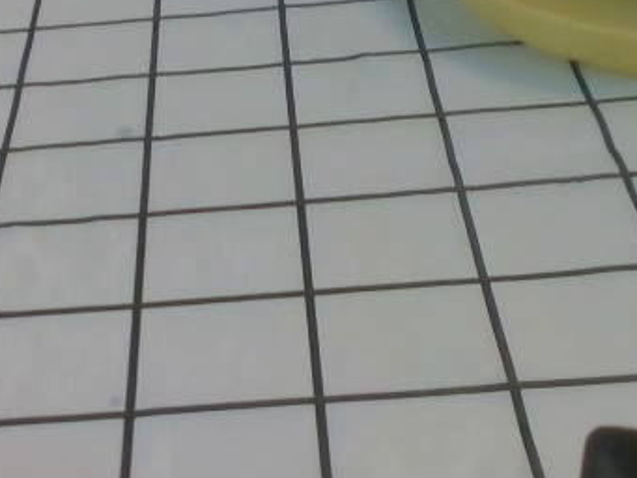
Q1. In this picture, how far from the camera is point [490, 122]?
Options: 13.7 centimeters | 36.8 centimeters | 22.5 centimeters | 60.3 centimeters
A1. 36.8 centimeters

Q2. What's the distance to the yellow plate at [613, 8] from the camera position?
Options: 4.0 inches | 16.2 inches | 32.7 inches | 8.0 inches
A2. 16.2 inches

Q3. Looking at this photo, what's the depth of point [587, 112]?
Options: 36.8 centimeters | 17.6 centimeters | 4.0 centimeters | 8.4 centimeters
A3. 36.8 centimeters

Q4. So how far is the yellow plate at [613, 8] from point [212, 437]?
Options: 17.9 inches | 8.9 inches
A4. 8.9 inches

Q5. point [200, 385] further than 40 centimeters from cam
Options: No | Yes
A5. No

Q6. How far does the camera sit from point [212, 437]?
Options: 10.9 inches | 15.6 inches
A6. 10.9 inches

